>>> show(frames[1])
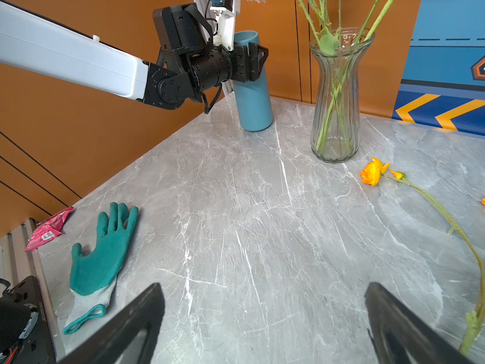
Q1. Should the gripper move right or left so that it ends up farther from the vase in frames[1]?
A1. Left

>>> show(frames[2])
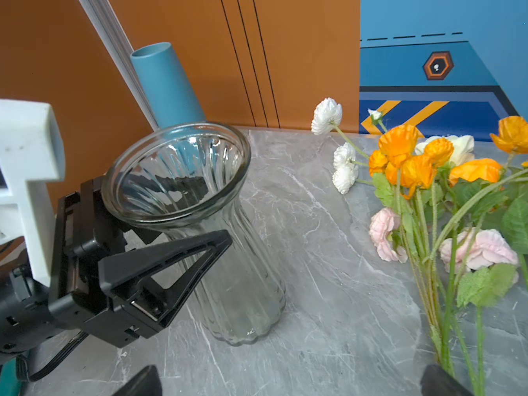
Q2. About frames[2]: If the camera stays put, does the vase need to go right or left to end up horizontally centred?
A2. Right

